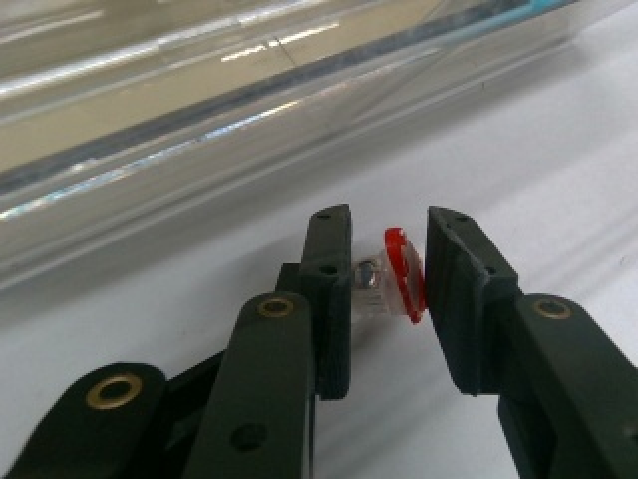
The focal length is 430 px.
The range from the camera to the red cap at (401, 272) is 9.8 cm.
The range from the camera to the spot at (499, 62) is 16.8 cm.
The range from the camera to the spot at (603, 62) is 17.3 cm.
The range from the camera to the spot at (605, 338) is 5.9 cm.
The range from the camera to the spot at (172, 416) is 6.2 cm.
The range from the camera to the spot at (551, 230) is 13.5 cm.
